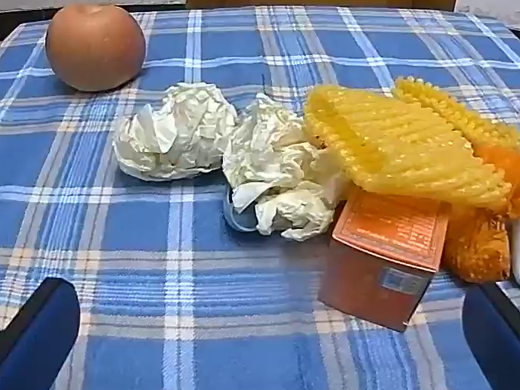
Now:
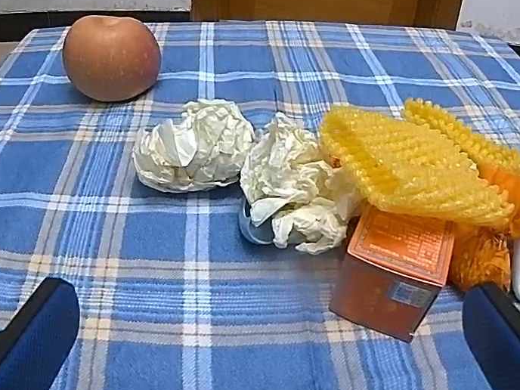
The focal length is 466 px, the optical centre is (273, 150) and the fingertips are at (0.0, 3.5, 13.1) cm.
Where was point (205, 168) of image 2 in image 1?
[187, 154]
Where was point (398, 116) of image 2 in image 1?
[388, 95]
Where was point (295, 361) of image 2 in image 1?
[282, 355]
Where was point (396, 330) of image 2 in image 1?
[389, 319]
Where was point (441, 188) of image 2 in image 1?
[432, 165]
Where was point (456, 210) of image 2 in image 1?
[449, 189]
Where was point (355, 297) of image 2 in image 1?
[345, 285]
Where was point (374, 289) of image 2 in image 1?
[364, 277]
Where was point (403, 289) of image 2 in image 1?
[394, 276]
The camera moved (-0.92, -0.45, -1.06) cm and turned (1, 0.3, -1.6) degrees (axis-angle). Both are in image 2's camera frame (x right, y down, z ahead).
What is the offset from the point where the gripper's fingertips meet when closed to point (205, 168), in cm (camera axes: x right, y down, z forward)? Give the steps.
Match in image 1: (187, 154)
Lens distortion: small
With the camera's turn undone = (187, 154) rotated by (-1, -0.3, 1.6) degrees = (184, 160)
Shift in x = 184 - 205 = -21 px
Pixels from centre = 184 - 273 = -89 px
Depth = (focal length * move right - pixels from centre * move ahead) / shift = (466 * (-0.92) - (-89) * (-1.06)) / (-21) = (-428.72 - 94.34) / (-21) = -523.06 / (-21) = 24.9 cm
Right of the camera = (x - centre x) * depth / focal length = (205 - 273) * 24.9 / 466 = -3.6 cm
Down from the camera = (y - centre y) * depth / focal length = (168 - 150) * 24.9 / 466 = 1.0 cm
Offset = (right, down, depth) - fingertips = (-3.6, 1.0, 24.9) - (0.0, 3.5, 13.1) = (-3.6, -2.5, 11.8) cm
Between the fingers? no
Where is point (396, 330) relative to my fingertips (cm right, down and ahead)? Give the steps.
Match in image 1: (389, 319)
Lens distortion: too large to triangulate
Estimated depth: about 19.7 cm
Right of the camera: about 5.6 cm
Down from the camera: about 8.3 cm
Offset = (right, down, depth) - fingertips = (5.6, 8.3, 19.7) - (0.0, 3.5, 13.1) = (5.6, 4.8, 6.6) cm
Between the fingers? no
